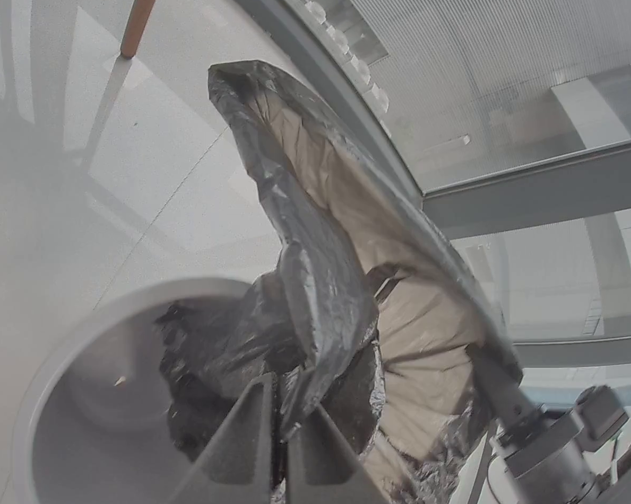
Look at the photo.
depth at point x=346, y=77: 694 millimetres
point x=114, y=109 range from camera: 299 millimetres
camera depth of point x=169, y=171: 360 millimetres
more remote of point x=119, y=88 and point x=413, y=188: point x=413, y=188
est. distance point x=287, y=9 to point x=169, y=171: 550 millimetres
